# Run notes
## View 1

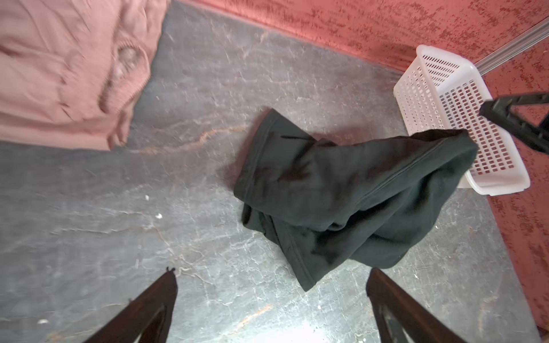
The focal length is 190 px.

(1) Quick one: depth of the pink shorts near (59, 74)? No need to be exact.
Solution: about 23 cm
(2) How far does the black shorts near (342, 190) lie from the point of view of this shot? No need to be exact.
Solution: about 28 cm
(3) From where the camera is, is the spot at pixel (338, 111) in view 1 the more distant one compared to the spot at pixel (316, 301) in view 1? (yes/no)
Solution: yes
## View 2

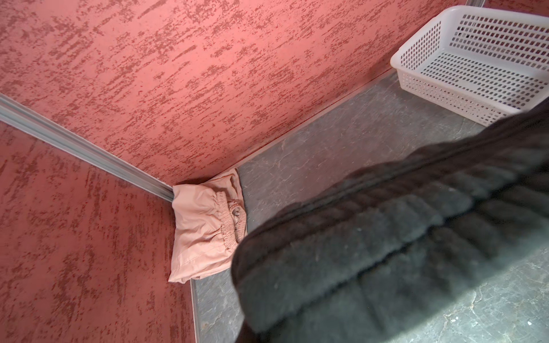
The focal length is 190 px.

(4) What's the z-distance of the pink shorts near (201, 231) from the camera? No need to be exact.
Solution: about 62 cm
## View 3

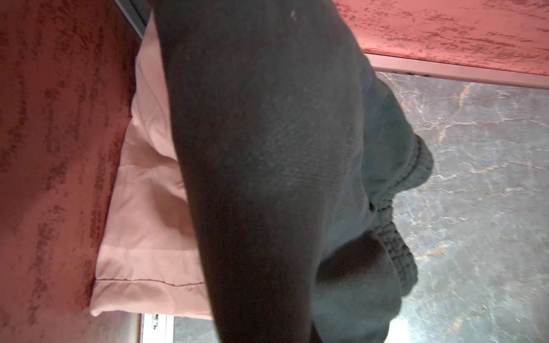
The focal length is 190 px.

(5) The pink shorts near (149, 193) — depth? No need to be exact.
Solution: about 19 cm
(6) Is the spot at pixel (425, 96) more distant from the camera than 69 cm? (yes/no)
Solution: no
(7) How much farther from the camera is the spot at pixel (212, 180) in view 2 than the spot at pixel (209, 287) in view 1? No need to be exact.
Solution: 48 cm
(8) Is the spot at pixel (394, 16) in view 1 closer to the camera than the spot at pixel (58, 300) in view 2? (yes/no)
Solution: no
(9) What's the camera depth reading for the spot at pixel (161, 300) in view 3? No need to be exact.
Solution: about 19 cm
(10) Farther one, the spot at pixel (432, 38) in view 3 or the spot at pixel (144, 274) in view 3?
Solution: the spot at pixel (432, 38) in view 3
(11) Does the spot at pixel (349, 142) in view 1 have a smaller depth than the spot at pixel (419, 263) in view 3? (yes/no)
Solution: no
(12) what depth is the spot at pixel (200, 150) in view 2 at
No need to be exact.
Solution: about 67 cm
